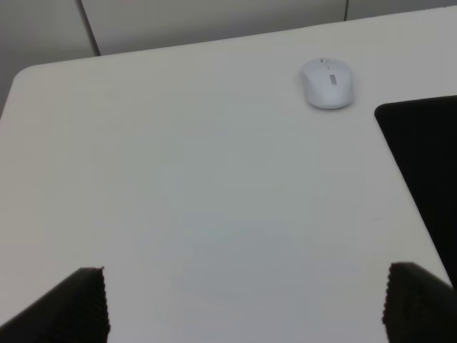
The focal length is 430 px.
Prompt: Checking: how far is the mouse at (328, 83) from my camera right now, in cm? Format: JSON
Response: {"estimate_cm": 55.7}

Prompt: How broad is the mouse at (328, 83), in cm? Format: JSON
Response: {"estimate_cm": 6.0}

